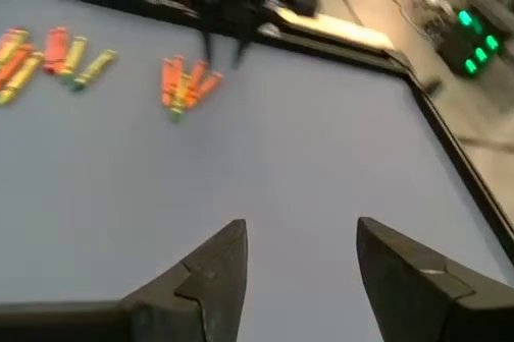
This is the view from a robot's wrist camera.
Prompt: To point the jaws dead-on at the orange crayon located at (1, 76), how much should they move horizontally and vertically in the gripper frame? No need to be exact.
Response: Left: 29 cm / up: 4 cm.

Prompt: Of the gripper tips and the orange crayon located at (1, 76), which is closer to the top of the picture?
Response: The orange crayon located at (1, 76).

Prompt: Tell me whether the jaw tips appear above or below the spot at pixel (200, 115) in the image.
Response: Below.

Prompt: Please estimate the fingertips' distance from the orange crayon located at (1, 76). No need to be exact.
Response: 39 cm.

